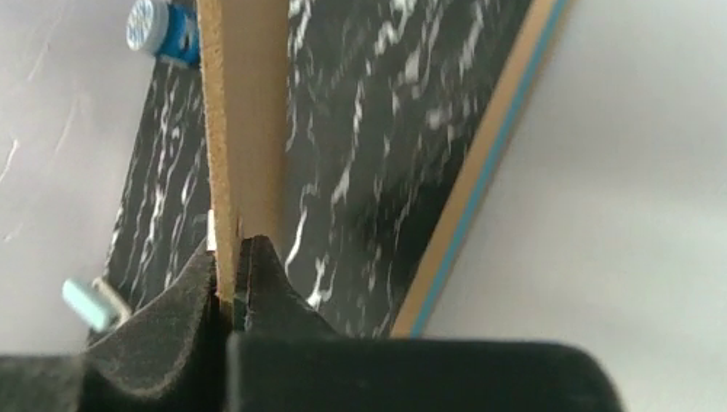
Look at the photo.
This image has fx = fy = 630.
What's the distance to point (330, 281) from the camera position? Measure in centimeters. approximately 51.7 centimeters
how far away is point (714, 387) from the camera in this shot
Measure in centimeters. approximately 33.6 centimeters
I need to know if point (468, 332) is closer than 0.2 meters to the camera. no
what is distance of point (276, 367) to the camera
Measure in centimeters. approximately 3.3 centimeters
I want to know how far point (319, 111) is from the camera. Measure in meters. approximately 0.551 meters
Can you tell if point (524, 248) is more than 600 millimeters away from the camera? no
